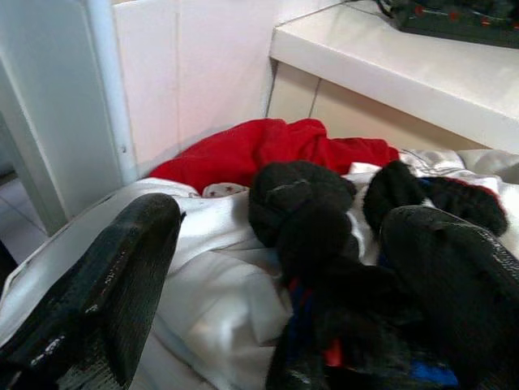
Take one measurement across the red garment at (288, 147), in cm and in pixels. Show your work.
Physical size: about 19.3 cm
Endpoints: (161, 165), (362, 138)
Apparent size = sqrt((362 - 161)^2 + (165 - 138)^2) = 203 px
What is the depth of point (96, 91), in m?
0.235
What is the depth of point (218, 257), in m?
0.162
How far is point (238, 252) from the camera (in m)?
0.166
